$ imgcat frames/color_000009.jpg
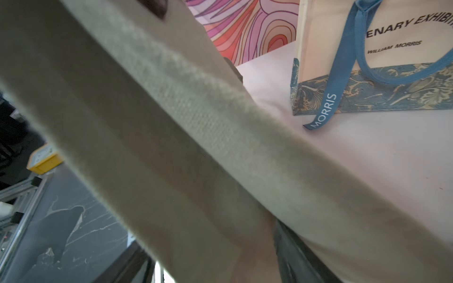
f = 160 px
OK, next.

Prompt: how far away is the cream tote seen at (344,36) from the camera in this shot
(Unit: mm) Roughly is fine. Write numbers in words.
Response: two hundred ninety-nine millimetres

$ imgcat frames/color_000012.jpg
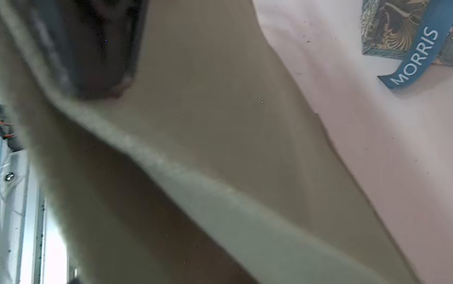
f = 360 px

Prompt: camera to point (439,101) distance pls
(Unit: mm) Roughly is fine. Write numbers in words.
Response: four hundred forty-seven millimetres

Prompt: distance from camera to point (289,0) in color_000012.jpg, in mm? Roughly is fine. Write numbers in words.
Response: five hundred fifty-six millimetres

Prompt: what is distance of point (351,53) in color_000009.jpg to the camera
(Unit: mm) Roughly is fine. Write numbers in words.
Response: three hundred eleven millimetres

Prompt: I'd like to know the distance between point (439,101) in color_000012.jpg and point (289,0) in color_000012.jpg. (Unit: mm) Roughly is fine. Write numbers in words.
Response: two hundred seventy-two millimetres

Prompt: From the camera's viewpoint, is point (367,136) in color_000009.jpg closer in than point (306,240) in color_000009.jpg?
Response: no

